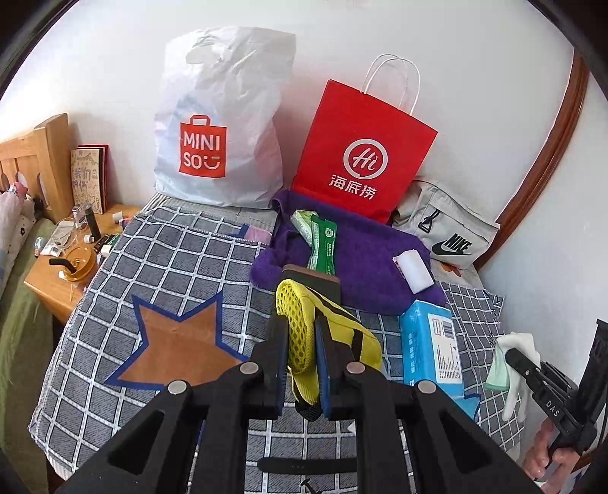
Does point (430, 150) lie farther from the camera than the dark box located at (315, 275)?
yep

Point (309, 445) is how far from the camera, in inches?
roughly 8.2 in

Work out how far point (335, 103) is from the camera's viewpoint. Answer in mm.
roughly 322 mm

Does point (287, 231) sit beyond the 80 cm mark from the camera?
nope

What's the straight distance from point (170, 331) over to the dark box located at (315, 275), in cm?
roughly 19.8 cm

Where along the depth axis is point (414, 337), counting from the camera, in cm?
roughly 31.2 cm

